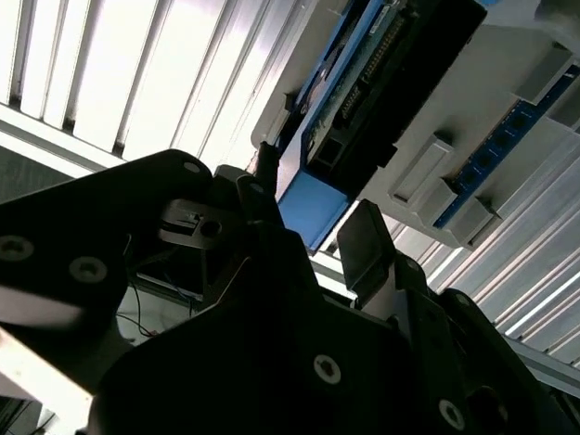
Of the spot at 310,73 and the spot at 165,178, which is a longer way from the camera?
The spot at 310,73
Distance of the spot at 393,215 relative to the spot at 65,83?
0.268 meters
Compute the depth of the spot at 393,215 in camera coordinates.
0.302 meters
